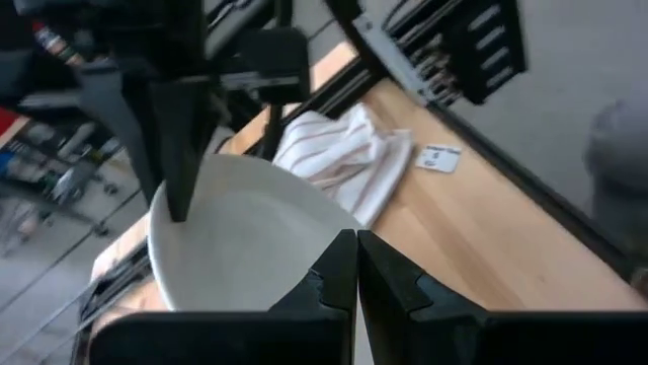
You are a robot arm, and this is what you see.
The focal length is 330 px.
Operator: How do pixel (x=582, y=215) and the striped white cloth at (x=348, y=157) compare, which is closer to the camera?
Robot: Pixel (x=582, y=215).
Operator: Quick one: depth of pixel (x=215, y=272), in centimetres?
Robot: 19.5 cm.
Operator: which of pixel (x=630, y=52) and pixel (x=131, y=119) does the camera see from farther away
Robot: Pixel (x=630, y=52).
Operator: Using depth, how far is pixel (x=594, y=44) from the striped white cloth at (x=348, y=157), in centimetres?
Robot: 138.7 cm.
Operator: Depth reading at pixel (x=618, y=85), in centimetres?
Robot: 111.9 cm.
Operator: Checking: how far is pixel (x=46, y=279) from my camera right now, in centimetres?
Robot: 300.9 cm.
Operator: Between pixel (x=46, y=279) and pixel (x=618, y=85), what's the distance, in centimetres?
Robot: 424.9 cm.
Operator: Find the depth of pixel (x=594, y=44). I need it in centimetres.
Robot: 124.1 cm.
